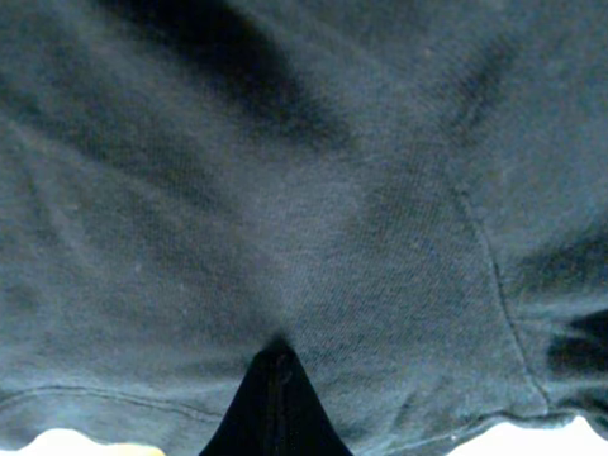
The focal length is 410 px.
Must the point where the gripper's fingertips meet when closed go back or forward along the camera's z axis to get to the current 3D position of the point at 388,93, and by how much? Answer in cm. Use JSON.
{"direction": "back", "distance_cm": 1.9}

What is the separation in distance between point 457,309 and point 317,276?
1.39 inches

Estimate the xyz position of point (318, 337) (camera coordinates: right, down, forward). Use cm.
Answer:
(0.4, 2.8, 10.4)

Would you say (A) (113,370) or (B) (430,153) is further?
(A) (113,370)

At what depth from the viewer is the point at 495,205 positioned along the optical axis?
89 mm

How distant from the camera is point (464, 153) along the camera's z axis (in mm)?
82

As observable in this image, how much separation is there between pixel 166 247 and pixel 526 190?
3.08 inches

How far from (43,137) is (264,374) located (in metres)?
0.065

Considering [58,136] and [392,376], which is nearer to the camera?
[58,136]

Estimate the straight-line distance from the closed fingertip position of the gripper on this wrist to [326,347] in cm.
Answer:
1.6

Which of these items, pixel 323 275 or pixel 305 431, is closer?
pixel 305 431

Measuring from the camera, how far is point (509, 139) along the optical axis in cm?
8.1

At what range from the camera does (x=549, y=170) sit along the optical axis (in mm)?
84

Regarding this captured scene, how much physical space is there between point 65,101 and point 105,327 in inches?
2.20

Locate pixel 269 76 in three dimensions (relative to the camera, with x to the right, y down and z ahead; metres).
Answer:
(-0.006, -0.027, 0.073)

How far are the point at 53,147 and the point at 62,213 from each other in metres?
0.016

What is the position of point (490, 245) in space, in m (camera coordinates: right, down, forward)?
(0.041, 0.004, 0.094)

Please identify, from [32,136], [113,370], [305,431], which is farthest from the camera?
[113,370]

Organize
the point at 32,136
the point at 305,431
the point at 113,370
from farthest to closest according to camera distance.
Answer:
the point at 113,370
the point at 32,136
the point at 305,431

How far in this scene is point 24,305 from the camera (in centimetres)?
10.0

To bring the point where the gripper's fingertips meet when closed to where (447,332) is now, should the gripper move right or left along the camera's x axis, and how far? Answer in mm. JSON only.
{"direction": "right", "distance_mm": 42}

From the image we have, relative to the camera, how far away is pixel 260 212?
88mm

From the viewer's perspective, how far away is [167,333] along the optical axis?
0.334 ft

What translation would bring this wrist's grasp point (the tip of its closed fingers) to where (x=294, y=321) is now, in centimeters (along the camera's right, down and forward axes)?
(0.4, -1.1, 0.6)

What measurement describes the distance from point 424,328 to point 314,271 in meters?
0.032

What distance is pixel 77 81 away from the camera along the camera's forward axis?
7.4cm

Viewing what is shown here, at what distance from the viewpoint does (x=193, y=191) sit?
0.284 ft
